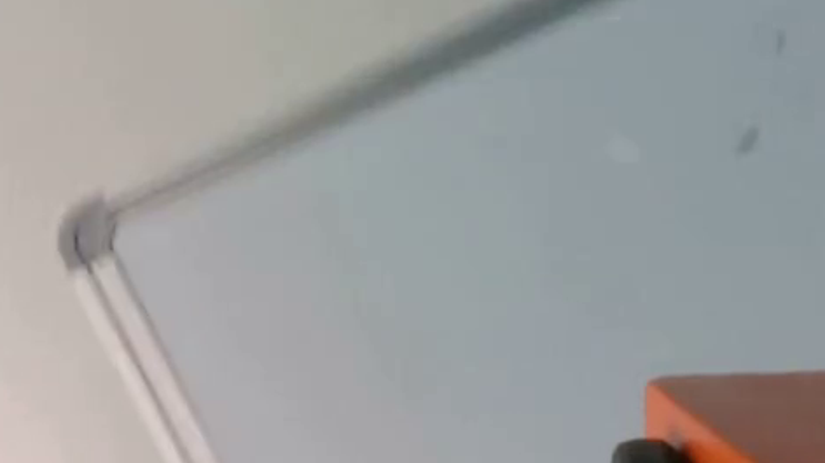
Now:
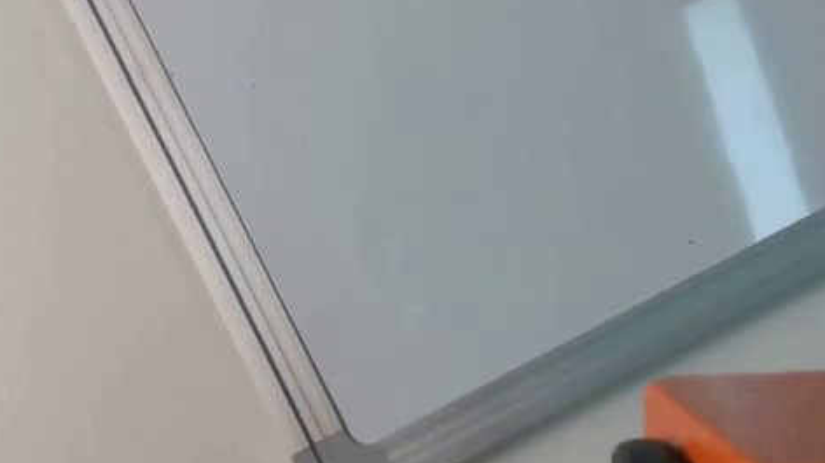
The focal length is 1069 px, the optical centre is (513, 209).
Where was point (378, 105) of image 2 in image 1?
out of view
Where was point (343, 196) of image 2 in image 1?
out of view
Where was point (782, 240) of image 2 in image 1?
out of view
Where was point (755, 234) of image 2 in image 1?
out of view
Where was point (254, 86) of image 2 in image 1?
out of view
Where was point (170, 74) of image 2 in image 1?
out of view
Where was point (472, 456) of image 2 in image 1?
out of view
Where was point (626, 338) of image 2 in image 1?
out of view
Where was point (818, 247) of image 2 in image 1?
out of view
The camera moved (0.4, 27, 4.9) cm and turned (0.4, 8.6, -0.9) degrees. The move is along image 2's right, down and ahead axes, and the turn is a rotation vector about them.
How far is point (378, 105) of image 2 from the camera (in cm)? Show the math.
In image 1: out of view, so can't triangulate
Estimated depth ≈ 32.3 cm
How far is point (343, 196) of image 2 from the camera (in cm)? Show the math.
In image 1: out of view, so can't triangulate
Estimated depth ≈ 32.0 cm
